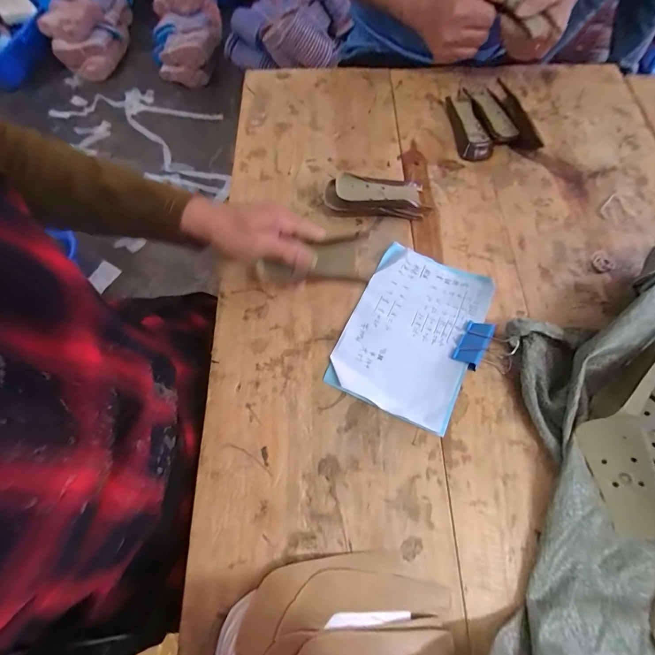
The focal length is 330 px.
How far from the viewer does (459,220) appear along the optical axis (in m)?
0.418

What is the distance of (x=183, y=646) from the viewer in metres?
0.267

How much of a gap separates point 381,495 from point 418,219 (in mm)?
325

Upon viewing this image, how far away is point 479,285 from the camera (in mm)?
383

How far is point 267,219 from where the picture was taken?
0.312 m

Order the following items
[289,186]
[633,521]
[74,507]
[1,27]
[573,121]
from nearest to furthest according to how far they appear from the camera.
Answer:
[74,507], [633,521], [289,186], [573,121], [1,27]

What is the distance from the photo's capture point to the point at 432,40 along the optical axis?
0.470 meters

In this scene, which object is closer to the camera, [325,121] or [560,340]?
[560,340]

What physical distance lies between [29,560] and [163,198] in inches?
10.47

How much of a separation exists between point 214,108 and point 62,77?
28.49 inches

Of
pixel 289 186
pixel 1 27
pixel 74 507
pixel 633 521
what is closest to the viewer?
pixel 74 507

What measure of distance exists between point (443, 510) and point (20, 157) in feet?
1.590

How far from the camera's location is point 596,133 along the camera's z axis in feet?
1.644

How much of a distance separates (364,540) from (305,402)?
0.436 feet

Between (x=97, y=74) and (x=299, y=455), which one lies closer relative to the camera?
(x=299, y=455)

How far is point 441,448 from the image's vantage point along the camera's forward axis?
0.322 metres

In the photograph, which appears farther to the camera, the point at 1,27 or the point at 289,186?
the point at 1,27

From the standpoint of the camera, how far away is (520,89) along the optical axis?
53.0 cm

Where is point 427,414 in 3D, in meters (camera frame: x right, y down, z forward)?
(0.098, 0.085, 0.320)

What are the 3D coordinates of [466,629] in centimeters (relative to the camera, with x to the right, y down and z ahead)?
(11.4, 24.7, 26.9)

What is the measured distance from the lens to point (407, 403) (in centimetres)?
32.6

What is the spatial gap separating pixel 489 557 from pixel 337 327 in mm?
254

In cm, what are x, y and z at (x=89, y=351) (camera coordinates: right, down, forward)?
(-15.1, 1.5, 20.8)
